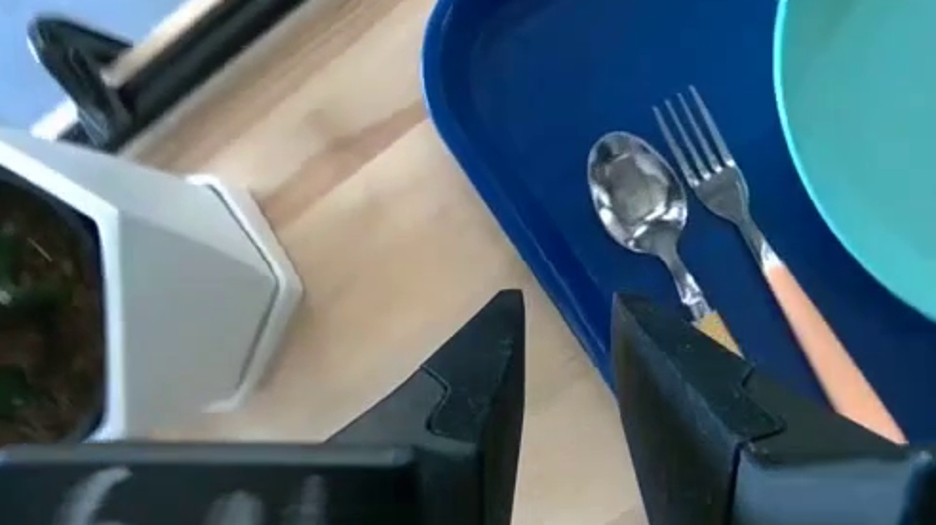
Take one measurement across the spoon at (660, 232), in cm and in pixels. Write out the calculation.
Real size ≈ 12.2 cm
Edge pixels: (598, 139), (739, 349)
Size in the image = √((739 − 598)² + (349 − 139)²) = 253 px
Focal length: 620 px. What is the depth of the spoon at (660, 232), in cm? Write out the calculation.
Depth = focal length × real size ÷ size in the image = 620 × 12.2 ÷ 253 = 29.9 cm
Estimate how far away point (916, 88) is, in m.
0.286
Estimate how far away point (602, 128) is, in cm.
31.1
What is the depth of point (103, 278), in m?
0.207
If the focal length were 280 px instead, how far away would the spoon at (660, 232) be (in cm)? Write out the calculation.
Depth = focal length × real size ÷ size in the image = 280 × 12.2 ÷ 253 = 13.5 cm
